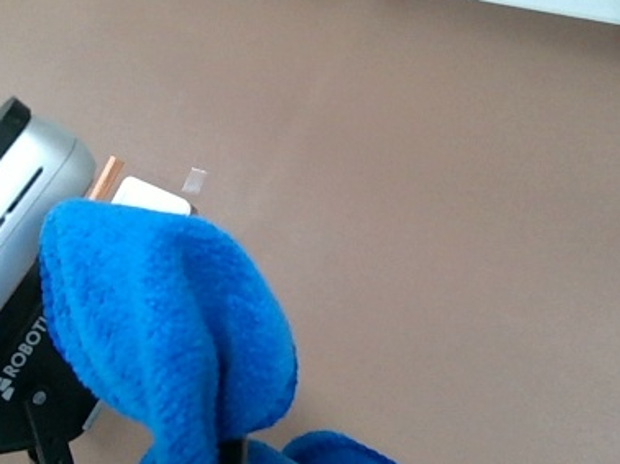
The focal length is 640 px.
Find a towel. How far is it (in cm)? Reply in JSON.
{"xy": [184, 325], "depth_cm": 12.3}
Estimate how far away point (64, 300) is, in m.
0.142
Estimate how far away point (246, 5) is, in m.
0.772
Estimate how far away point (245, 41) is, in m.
0.753
